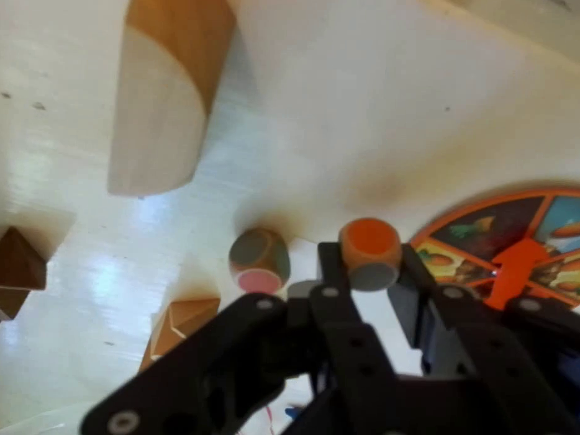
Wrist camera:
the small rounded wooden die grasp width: 1.9 centimetres
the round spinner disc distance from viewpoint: 16.5 centimetres
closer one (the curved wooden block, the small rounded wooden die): the curved wooden block
